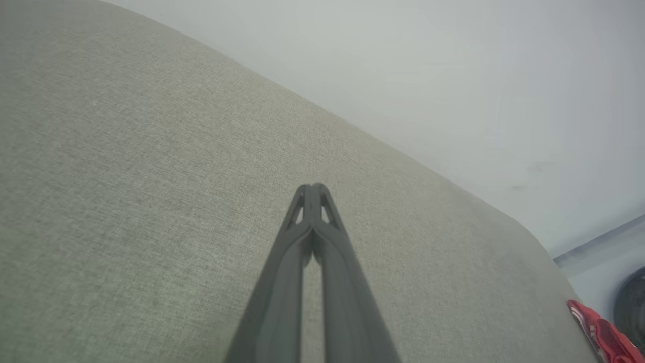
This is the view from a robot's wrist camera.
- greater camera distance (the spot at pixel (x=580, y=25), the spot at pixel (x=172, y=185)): The spot at pixel (x=580, y=25).
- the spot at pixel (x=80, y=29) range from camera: 0.273 m.
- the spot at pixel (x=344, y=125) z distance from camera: 0.443 m.
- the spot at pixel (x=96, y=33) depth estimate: 0.282 m.
